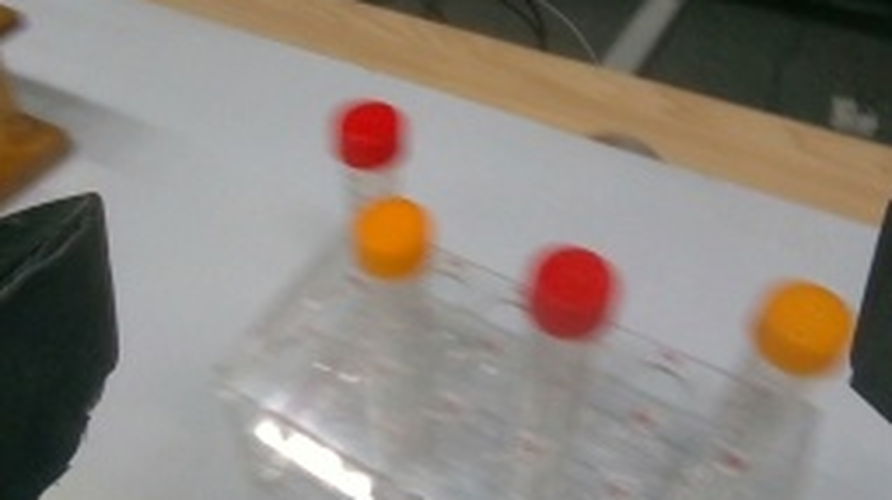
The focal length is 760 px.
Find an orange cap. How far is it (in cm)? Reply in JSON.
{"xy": [806, 323], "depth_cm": 17.1}
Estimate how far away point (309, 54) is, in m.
0.48
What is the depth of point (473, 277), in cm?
24.9
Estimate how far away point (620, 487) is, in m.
0.20
